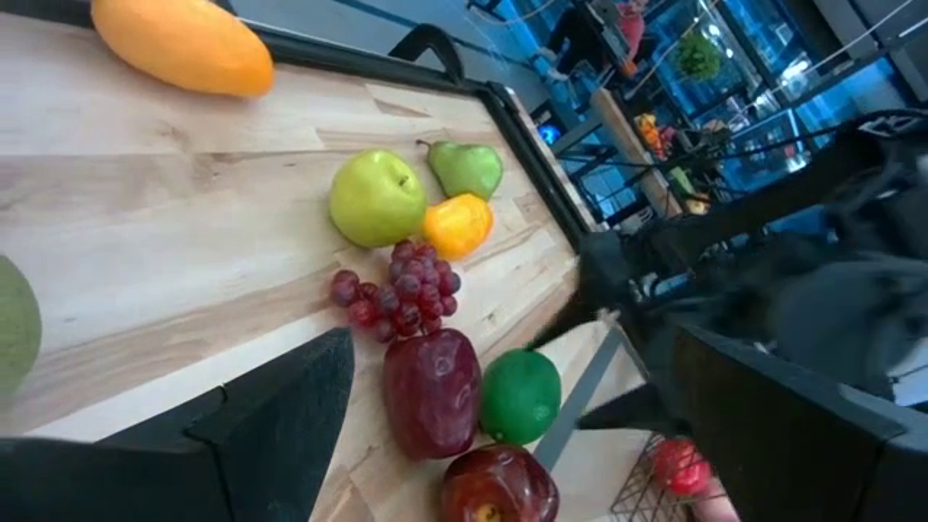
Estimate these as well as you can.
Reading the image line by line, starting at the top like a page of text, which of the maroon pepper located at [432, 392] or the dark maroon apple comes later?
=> the dark maroon apple
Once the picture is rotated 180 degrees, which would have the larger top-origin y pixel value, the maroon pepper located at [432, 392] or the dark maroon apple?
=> the maroon pepper
